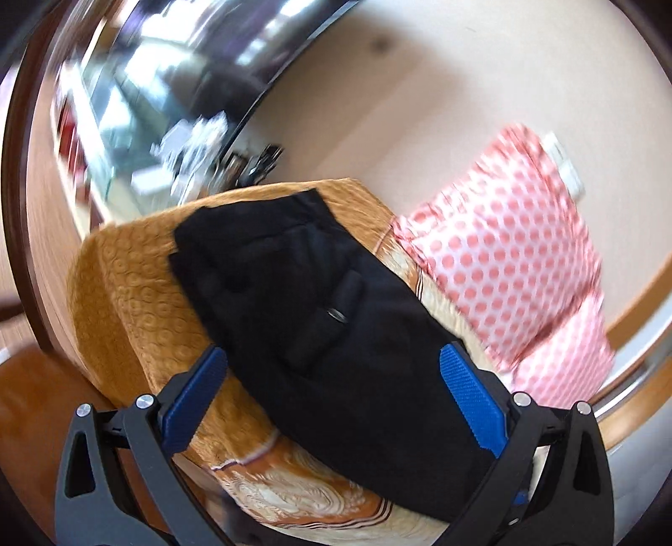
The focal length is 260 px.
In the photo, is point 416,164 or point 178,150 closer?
point 178,150

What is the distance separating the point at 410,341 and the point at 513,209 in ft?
1.460

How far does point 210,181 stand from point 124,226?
1.686ft

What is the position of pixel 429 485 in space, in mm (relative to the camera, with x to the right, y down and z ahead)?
(75, 168, 145)

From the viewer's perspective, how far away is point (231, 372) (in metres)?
0.124

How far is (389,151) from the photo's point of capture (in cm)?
58.3

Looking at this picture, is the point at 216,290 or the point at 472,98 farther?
the point at 472,98

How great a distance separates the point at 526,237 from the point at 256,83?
2.288 ft

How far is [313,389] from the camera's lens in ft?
0.423

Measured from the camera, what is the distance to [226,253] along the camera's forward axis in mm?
127

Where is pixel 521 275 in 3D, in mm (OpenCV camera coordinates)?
(422, 0, 472)

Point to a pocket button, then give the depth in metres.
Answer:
(336,314), 0.184 metres

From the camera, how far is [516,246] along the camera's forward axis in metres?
0.464

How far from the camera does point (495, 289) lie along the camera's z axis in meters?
0.487

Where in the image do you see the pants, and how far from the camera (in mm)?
(336, 336), 165 mm

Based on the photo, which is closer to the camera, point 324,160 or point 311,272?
point 311,272

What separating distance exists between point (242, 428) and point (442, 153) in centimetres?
65.1

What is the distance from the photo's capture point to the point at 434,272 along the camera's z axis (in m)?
0.519

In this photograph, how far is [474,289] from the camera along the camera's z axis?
1.627ft
